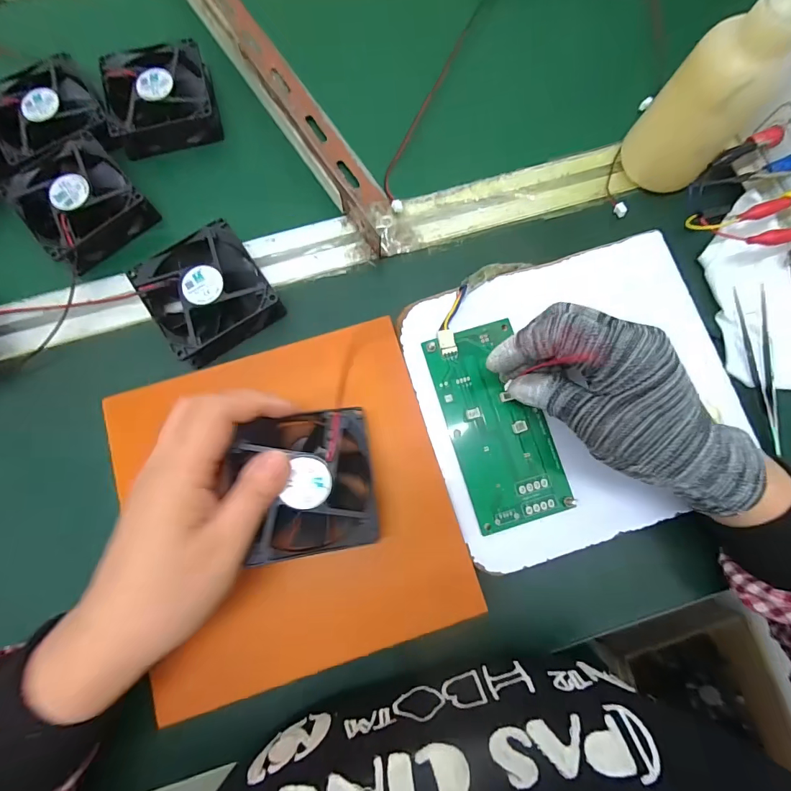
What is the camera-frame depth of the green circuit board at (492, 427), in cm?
27.3
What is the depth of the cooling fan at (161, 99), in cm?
33.5
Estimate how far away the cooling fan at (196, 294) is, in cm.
29.5
